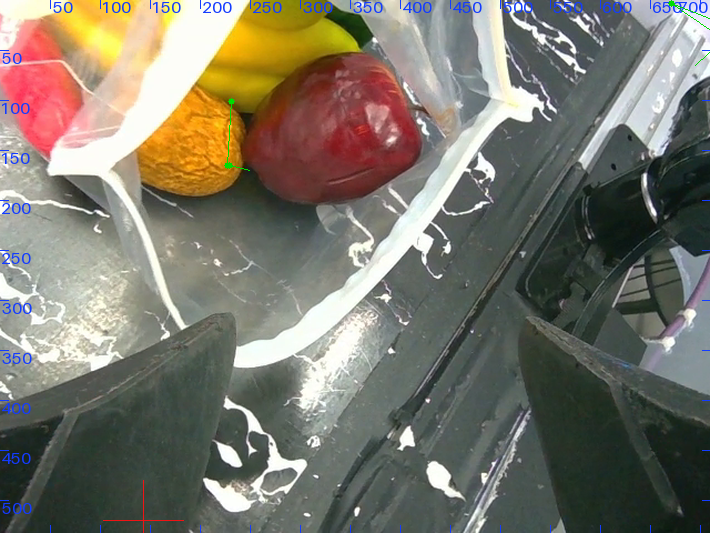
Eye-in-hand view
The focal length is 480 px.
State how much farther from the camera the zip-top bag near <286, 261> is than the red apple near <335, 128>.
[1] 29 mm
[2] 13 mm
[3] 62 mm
3
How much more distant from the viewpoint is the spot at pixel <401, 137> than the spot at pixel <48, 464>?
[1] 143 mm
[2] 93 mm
1
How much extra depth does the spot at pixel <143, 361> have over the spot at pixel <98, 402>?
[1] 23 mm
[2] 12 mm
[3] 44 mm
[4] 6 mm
1
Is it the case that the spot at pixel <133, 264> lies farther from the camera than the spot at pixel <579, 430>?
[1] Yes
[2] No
1
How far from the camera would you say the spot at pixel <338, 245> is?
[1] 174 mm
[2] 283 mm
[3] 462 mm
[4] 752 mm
2
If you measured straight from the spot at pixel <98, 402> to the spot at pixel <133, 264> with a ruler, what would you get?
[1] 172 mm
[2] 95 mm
1
